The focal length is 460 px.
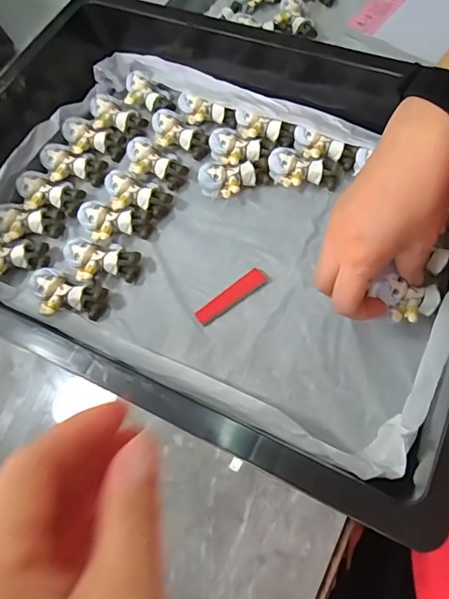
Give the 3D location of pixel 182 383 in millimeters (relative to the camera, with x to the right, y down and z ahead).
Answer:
(-26, 57, 346)

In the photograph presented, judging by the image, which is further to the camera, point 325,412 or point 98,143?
point 98,143

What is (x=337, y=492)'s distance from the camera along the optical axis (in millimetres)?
238

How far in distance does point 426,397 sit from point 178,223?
0.836 feet

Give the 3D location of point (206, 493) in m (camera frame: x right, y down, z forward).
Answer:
(-0.008, 0.131, 0.339)

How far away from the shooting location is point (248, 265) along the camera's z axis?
390mm

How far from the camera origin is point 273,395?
34.5 centimetres

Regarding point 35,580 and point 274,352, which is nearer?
point 35,580

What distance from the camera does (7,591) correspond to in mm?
134

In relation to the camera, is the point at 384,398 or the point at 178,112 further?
the point at 178,112

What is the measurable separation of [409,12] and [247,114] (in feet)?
0.692

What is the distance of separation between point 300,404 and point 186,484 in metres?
0.095

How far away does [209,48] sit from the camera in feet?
1.542

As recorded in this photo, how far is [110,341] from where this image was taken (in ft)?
1.263

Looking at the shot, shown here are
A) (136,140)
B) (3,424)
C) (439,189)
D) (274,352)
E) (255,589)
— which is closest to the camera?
(439,189)

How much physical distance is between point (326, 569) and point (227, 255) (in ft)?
0.781

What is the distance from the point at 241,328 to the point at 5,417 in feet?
0.627

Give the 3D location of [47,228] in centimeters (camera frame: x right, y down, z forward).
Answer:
(-15.4, -6.7, 44.1)

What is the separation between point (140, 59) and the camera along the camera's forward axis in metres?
0.466

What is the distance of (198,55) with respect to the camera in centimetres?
46.8

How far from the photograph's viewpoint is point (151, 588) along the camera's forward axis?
0.487 ft

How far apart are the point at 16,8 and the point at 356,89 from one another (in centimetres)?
47.7

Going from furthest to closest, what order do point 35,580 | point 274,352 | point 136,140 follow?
point 136,140, point 274,352, point 35,580
